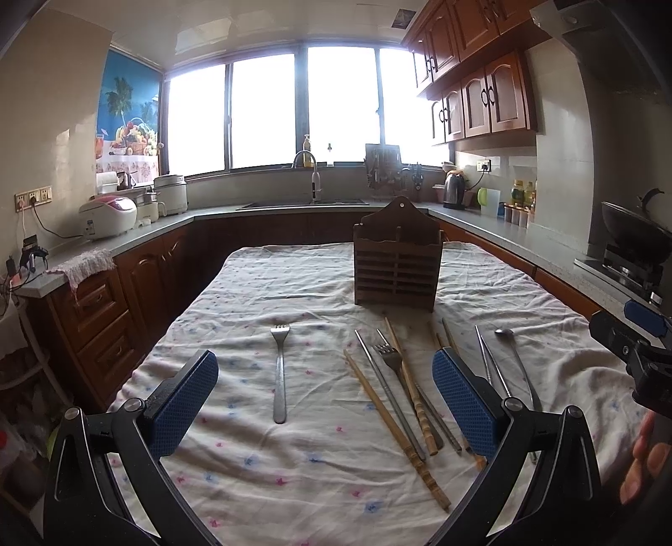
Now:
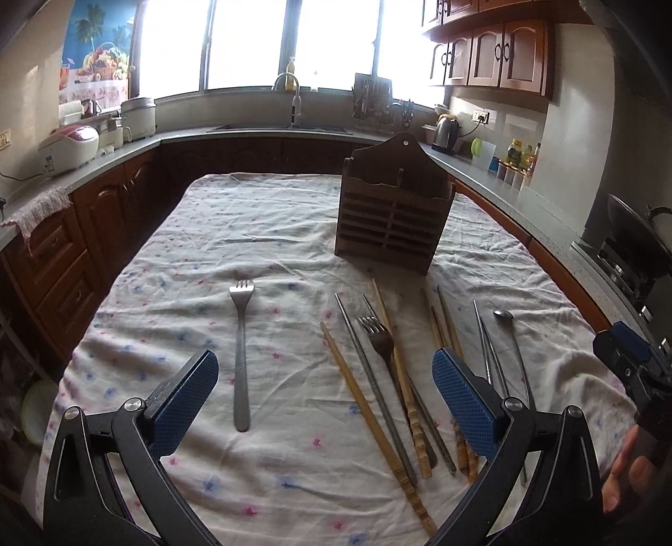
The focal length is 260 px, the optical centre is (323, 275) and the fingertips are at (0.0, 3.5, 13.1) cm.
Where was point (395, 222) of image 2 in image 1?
[400, 270]
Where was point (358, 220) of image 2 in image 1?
[370, 272]
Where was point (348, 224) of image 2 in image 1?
[363, 277]
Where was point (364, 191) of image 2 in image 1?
[372, 248]
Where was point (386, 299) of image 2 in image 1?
[397, 331]
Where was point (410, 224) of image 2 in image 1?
[412, 270]
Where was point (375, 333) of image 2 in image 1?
[386, 353]
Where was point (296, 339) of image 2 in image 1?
[324, 362]
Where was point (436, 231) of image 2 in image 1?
[434, 273]
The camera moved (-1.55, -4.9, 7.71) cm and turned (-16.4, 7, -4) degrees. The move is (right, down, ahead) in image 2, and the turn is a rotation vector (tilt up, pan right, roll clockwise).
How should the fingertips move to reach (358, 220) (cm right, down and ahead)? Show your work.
In image 1: (370, 272)
Lens distortion: too large to triangulate
Depth ≈ 34.1 cm
Right of the camera ≈ 4.7 cm
Down from the camera ≈ -7.4 cm
From the fingertips = (right, down, depth) - fingertips = (4.7, -7.4, 34.1) - (0.0, 3.5, 13.1) = (4.7, -10.9, 21.0) cm
Between the fingers? no
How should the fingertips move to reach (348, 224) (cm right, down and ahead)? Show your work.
In image 1: (363, 277)
Lens distortion: small
Corrected for the turn = (363, 277) rotated by (16.4, -7, 4) degrees = (334, 203)
Parallax in y = 203 - 224 = -21 px
Pixels from centre = 203 - 275 = -72 px
Depth = (focal length × move down - pixels from centre × move ahead) / parallax = (260 × (-4.9) - (-72) × 7.71) / (-21) = (-1274 - (-555.12)) / (-21) = -718.88 / (-21) = 34.2 cm
Right of the camera = (x - centre x) × depth / focal length = (348 - 323) × 34.2 / 260 = 3.3 cm
Down from the camera = (y - centre y) × depth / focal length = (224 - 275) × 34.2 / 260 = -6.7 cm
From the fingertips = (right, down, depth) - fingertips = (3.3, -6.7, 34.2) - (0.0, 3.5, 13.1) = (3.3, -10.2, 21.1) cm
Between the fingers? no
